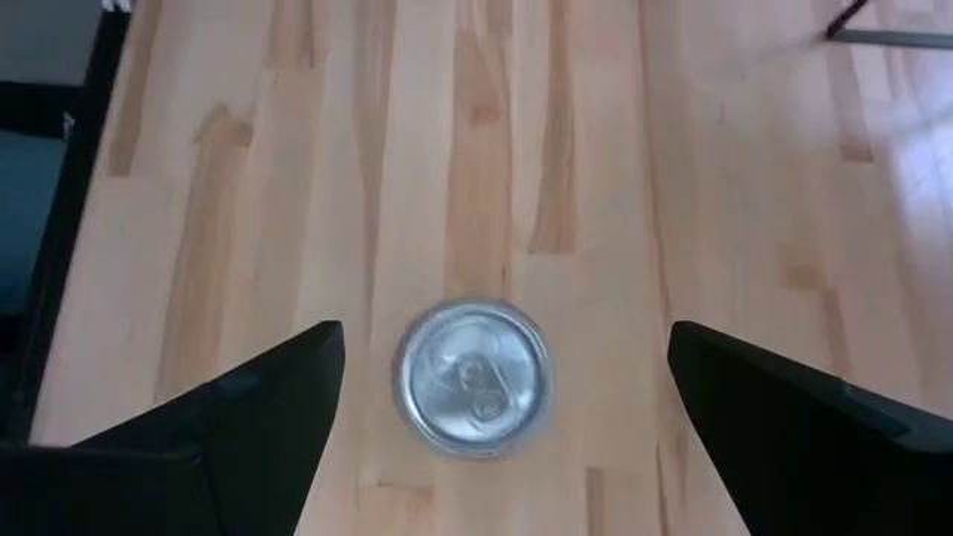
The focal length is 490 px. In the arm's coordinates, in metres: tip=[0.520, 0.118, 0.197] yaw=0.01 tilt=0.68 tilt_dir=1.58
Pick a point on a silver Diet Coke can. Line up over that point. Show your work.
Silver Diet Coke can: at (475, 377)
Going straight down, the gripper lands at: (502, 372)
Error right in the picture ~ -0.009 m
Error up in the picture ~ -0.002 m
Picture right, in the arm's axes = (cos(yaw), sin(yaw)) = (cos(0.01), sin(0.01)) = (1.000, 0.010)
Picture up, in the arm's axes = (-sin(yaw), cos(yaw)) = (-0.010, 1.000)
Move = error right * picture right + error up * picture up = -0.009 * (1.000, 0.010) + (-0.002) * (-0.010, 1.000) = (-0.009, -0.002) m
Target = tip + move = (0.520, 0.118) + (-0.009, -0.002) = (0.511, 0.116) m
Distance to move = sqrt((-0.009)**2 + (-0.002)**2) = 0.009 m
Lined up already (within 0.02 m)? 0.009 < 0.02, so yes
